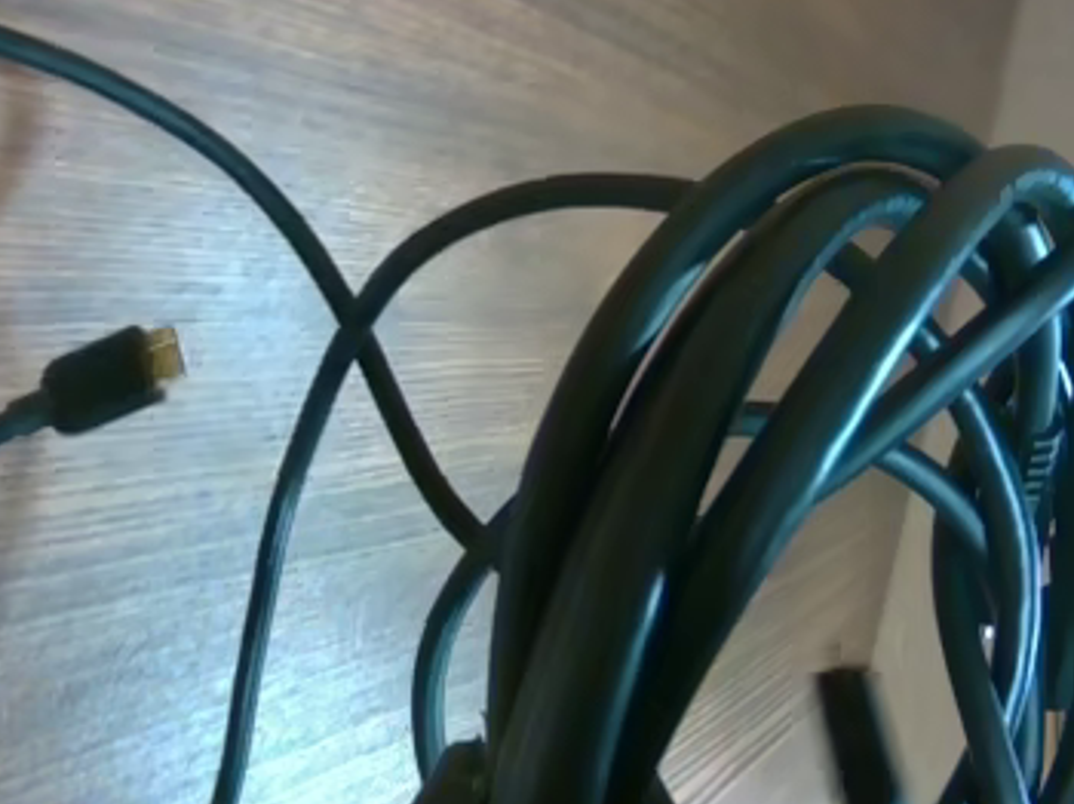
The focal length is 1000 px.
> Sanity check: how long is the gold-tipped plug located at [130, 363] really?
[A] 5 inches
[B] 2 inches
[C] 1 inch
[C] 1 inch
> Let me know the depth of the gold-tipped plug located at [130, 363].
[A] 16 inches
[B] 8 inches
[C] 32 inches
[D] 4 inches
[B] 8 inches
